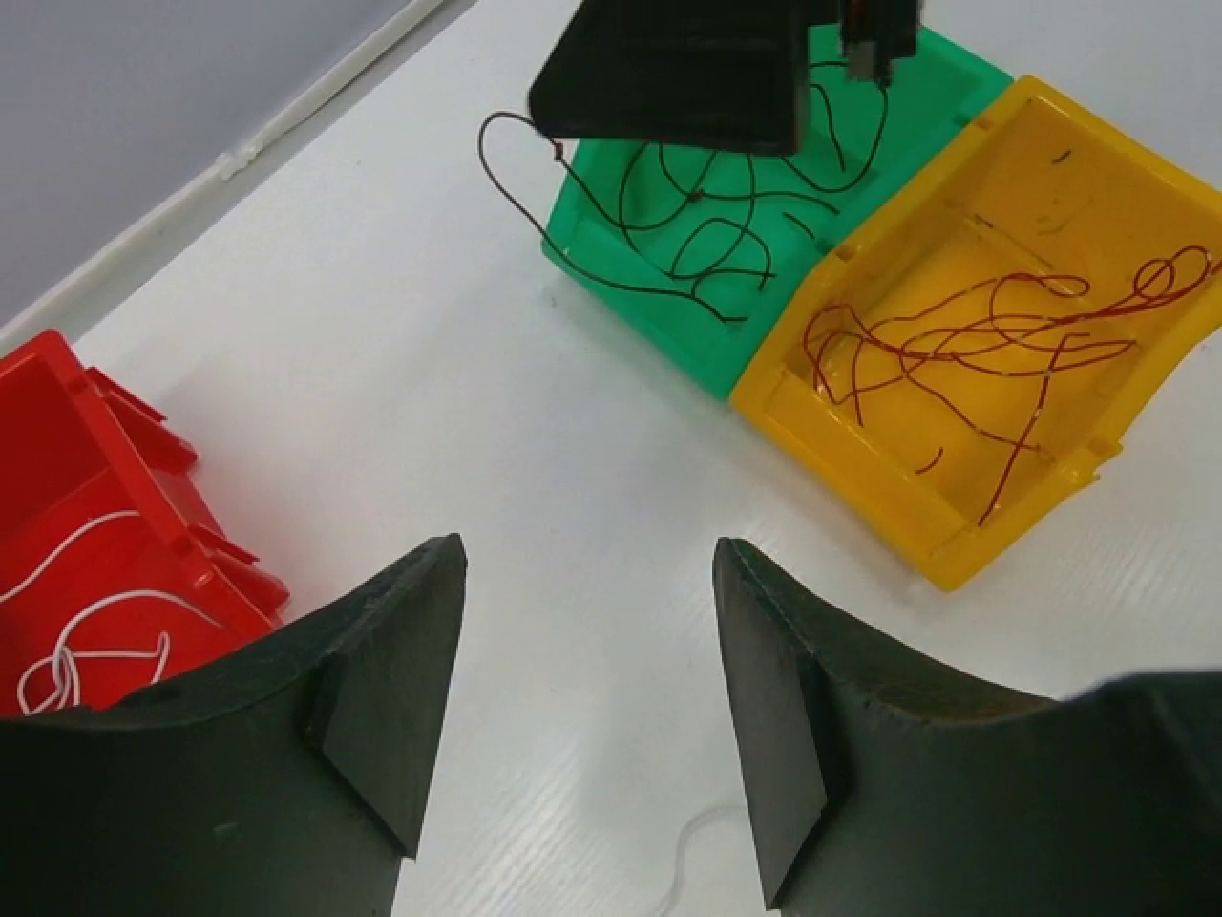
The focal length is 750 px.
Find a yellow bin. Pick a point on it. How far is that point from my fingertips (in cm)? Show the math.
Where the fingertips would meet: at (587, 550), depth ≈ 14.9 cm
Yellow bin: at (995, 310), depth ≈ 35.7 cm
Forward = object depth − fingertip depth = 35.7 − 14.9 = 20.8 cm
Right of the fingertips ≈ 18.8 cm
Down from the fingertips ≈ -9.3 cm
Straight-line distance = √(forward² + right² + down²) = √(20.8² + 18.8² + (-9.3)²) = 29.5 cm
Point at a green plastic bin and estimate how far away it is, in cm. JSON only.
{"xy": [944, 86], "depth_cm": 32.8}
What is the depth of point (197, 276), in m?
0.410
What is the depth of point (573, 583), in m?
0.329
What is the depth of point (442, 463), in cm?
35.6
